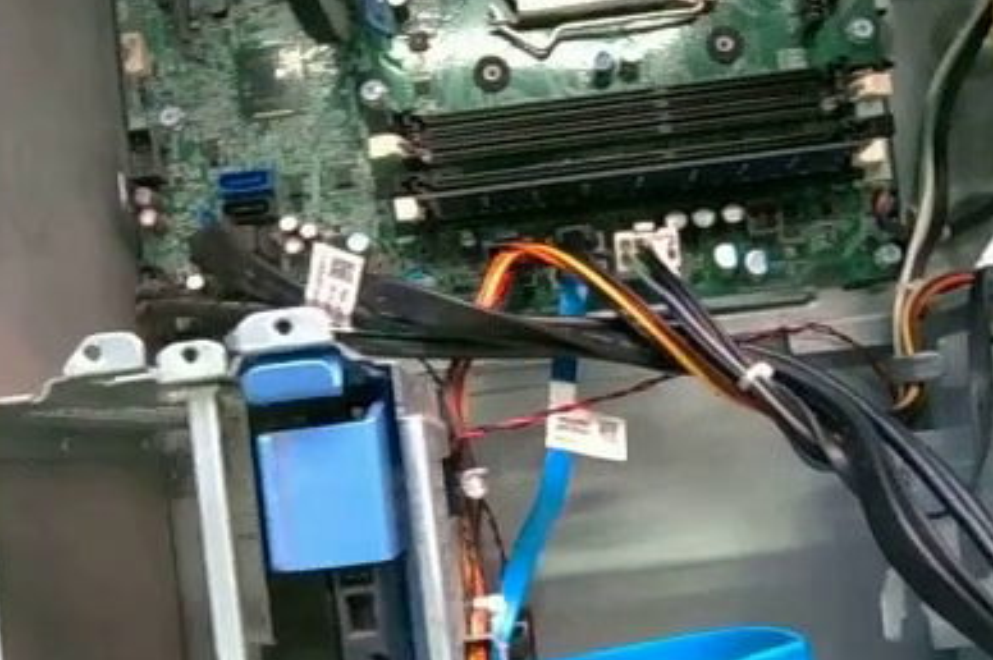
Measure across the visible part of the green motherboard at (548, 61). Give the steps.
Physical span ≈ 24.1 cm
Edges: (124, 61), (881, 61)
Span in the image = 881 - 124 = 757 px
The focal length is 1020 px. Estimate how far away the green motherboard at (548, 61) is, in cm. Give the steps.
Depth = focal length * physical span / span in the image = 1020 * 24.1 / 757 = 32.5 cm
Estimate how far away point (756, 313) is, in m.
0.331
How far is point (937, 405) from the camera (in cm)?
29.7
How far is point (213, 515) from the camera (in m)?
0.190
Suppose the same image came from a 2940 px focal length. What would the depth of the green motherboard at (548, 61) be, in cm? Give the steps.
Depth = focal length * physical span / span in the image = 2940 * 24.1 / 757 = 93.6 cm
